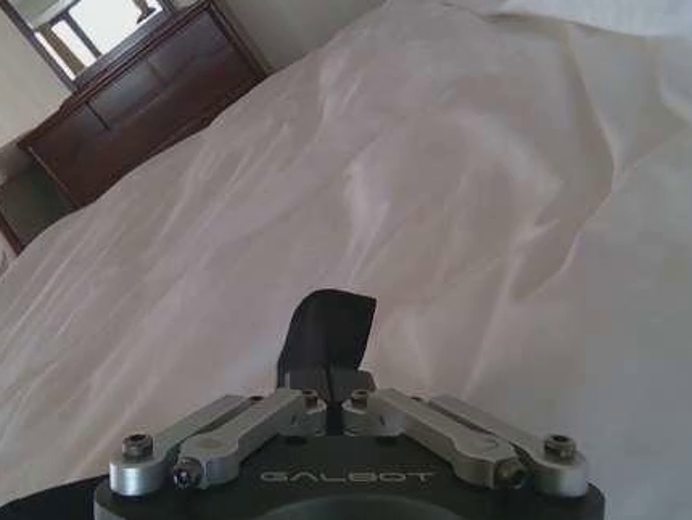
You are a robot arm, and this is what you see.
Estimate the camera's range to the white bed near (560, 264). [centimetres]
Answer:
31.6
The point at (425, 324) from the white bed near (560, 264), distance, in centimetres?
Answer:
7.8
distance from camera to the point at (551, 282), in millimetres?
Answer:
307
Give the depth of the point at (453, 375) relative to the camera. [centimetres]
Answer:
30.5
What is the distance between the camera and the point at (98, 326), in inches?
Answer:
26.6
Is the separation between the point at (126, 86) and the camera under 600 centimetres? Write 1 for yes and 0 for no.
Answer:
1
